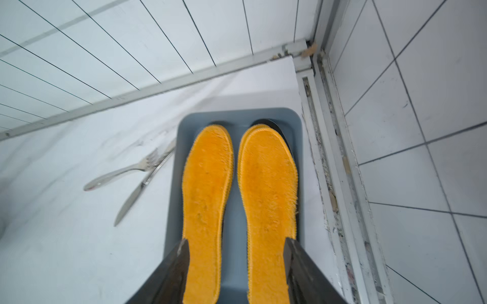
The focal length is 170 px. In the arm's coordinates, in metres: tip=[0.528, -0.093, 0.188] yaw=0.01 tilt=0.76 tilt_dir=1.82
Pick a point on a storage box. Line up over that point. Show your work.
Storage box: at (237, 115)
Spot straight below the gripper: (259, 223)
Offset right in the picture ≈ -0.032 m
Offset up in the picture ≈ 0.146 m
Picture right, in the arm's axes = (cos(yaw), sin(yaw)) = (cos(0.01), sin(0.01)) = (1.000, 0.010)
Picture up, in the arm's axes = (-sin(yaw), cos(yaw)) = (-0.010, 1.000)
Move = offset right × picture right + offset up × picture up = -0.032 × (1.000, 0.010) + 0.146 × (-0.010, 1.000) = (-0.033, 0.146) m
Goal = tip + move = (0.528, -0.093) + (-0.033, 0.146) = (0.495, 0.053) m
Distance to move = √((-0.033)² + 0.146²) = 0.150 m
Lined up to begin with (within 0.02 m)? 0.150 ≥ 0.02, so no
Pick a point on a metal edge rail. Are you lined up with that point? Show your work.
Metal edge rail: at (323, 157)
Spot straight below the gripper: (259, 223)
Offset right in the picture ≈ 0.097 m
Offset up in the picture ≈ 0.088 m
Picture right, in the arm's axes = (cos(yaw), sin(yaw)) = (cos(0.01), sin(0.01)) = (1.000, 0.010)
Picture up, in the arm's axes = (-sin(yaw), cos(yaw)) = (-0.010, 1.000)
Move = offset right × picture right + offset up × picture up = 0.097 × (1.000, 0.010) + 0.088 × (-0.010, 1.000) = (0.096, 0.089) m
Goal = tip + move = (0.528, -0.093) + (0.096, 0.089) = (0.624, -0.004) m
Distance to move = √(0.096² + 0.089²) = 0.131 m
Lined up (within 0.02 m)? 0.131 ≥ 0.02, so no
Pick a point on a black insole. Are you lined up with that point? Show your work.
Black insole: at (276, 126)
Spot straight below the gripper: (259, 223)
Offset right in the picture ≈ 0.028 m
Offset up in the picture ≈ 0.126 m
Picture right, in the arm's axes = (cos(yaw), sin(yaw)) = (cos(0.01), sin(0.01)) = (1.000, 0.010)
Picture up, in the arm's axes = (-sin(yaw), cos(yaw)) = (-0.010, 1.000)
Move = offset right × picture right + offset up × picture up = 0.028 × (1.000, 0.010) + 0.126 × (-0.010, 1.000) = (0.027, 0.126) m
Goal = tip + move = (0.528, -0.093) + (0.027, 0.126) = (0.555, 0.033) m
Distance to move = √(0.027² + 0.126²) = 0.129 m
Lined up (within 0.02 m)? 0.129 ≥ 0.02, so no
